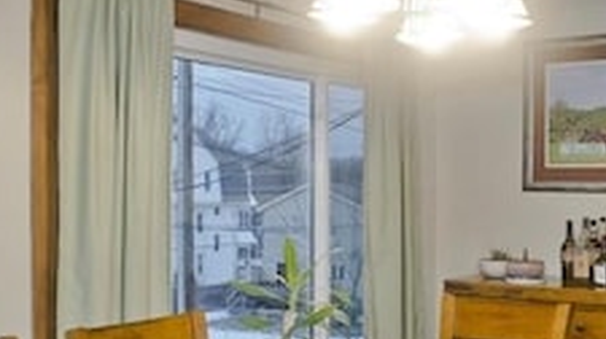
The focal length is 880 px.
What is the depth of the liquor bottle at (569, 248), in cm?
439.1
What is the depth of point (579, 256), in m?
4.367
